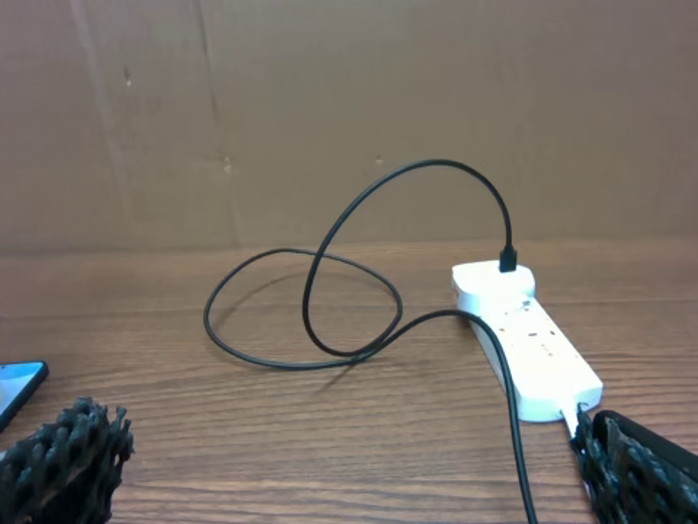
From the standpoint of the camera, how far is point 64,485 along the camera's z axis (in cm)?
7.7

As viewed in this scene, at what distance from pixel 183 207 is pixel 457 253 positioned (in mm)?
359

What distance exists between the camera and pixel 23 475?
0.224 feet

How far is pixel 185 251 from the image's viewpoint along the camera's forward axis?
2.108 ft

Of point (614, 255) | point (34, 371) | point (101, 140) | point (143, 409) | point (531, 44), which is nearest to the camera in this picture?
point (143, 409)

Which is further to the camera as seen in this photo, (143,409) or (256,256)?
(256,256)

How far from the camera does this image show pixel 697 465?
0.225 feet

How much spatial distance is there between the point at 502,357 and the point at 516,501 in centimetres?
10.2

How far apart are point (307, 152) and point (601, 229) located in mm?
395

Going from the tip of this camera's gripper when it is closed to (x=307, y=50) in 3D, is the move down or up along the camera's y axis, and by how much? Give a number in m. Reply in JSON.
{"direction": "up", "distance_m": 0.275}

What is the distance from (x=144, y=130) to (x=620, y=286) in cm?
57.8

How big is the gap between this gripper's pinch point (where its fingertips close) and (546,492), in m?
0.242

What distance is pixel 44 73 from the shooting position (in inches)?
22.10

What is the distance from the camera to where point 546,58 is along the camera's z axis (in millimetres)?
526

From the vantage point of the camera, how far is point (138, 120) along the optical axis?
0.579m

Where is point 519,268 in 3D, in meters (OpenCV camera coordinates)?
(0.153, 0.006, 0.419)

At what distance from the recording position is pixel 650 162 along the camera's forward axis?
1.871ft

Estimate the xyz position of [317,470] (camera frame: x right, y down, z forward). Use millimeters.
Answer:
(-20, 135, 307)

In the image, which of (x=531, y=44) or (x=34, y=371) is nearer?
(x=34, y=371)

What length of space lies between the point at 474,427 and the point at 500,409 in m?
0.027

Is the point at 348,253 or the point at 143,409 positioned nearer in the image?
the point at 143,409

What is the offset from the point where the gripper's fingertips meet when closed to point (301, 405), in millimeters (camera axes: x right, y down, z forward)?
(-38, 75, 267)

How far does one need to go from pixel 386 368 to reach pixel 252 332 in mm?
140

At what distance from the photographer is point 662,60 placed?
0.520 metres

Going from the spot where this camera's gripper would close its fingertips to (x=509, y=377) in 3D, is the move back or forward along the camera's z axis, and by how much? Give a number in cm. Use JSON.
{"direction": "forward", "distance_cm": 23.8}

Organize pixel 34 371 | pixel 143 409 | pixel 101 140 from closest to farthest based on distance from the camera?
pixel 143 409
pixel 34 371
pixel 101 140

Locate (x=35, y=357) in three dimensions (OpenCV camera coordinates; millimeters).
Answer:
(-290, 88, 440)
